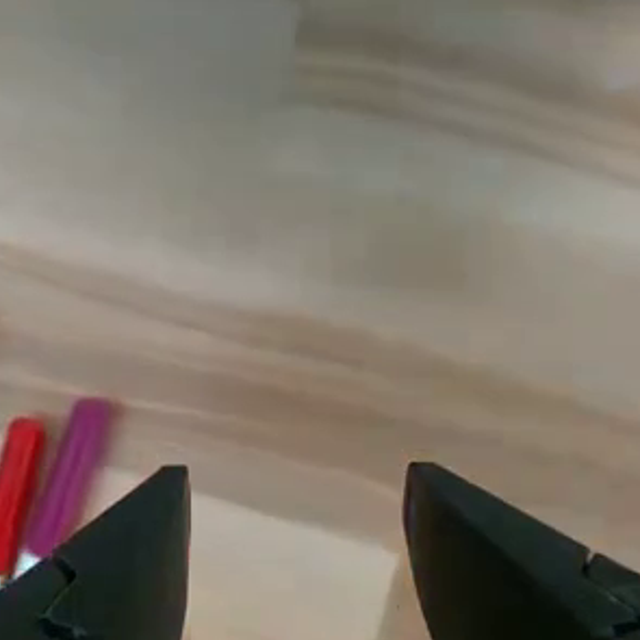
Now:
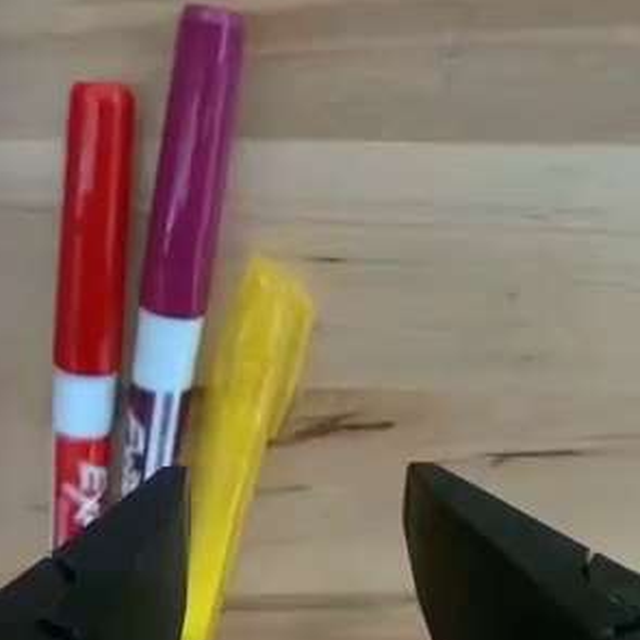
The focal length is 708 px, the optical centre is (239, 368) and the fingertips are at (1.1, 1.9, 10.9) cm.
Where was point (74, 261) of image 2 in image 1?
out of view
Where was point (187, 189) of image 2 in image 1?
[61, 492]
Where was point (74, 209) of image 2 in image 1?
out of view
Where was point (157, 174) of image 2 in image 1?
[48, 476]
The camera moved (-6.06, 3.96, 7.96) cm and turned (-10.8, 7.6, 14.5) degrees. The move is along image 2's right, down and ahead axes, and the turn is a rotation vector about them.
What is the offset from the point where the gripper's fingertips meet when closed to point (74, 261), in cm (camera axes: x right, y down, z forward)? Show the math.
In image 1: out of view, so can't triangulate
Depth by eye ~ 11.3 cm
Right of the camera = (x - centre x) * depth / focal length = (74 - 239) * 11.3 / 708 = -2.6 cm
Down from the camera = (y - centre y) * depth / focal length = (261 - 368) * 11.3 / 708 = -1.7 cm
From the fingertips = (right, down, depth) - fingertips = (-2.6, -1.7, 11.3) - (1.1, 1.9, 10.9) = (-3.7, -3.6, 0.4) cm
Would the fingertips close on that exact spot? no
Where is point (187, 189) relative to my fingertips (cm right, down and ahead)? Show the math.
In image 1: (61, 492)
Lens distortion: small
Without the rotation = (61, 492) rotated by (10.8, -7.6, -14.5) degrees = (-16, 414)
Parallax in y = 414 - 189 = 225 px
Pixels from centre = 414 - 368 = 46 px
Depth = (focal length * move down - pixels from centre * move ahead) / parallax = (708 * 3.96 - 46 * 7.96) / 225 = (2803.68 - 366.16) / 225 = 2437.52 / 225 = 10.8 cm
Right of the camera = (x - centre x) * depth / focal length = (187 - 239) * 10.8 / 708 = -0.8 cm
Down from the camera = (y - centre y) * depth / focal length = (189 - 368) * 10.8 / 708 = -2.7 cm
From the fingertips = (right, down, depth) - fingertips = (-0.8, -2.7, 10.8) - (1.1, 1.9, 10.9) = (-1.9, -4.6, -0.1) cm
Would the fingertips close on that exact spot? no
